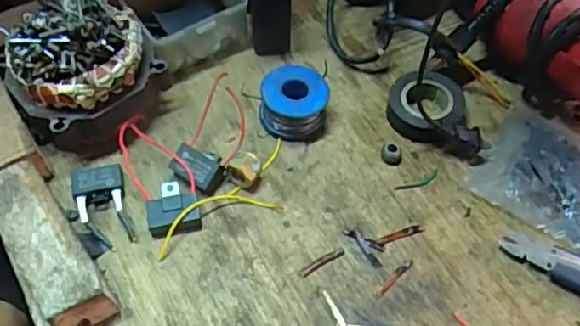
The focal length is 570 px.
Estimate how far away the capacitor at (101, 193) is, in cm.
41.4
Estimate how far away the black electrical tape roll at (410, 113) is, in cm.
46.5
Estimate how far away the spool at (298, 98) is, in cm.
46.2
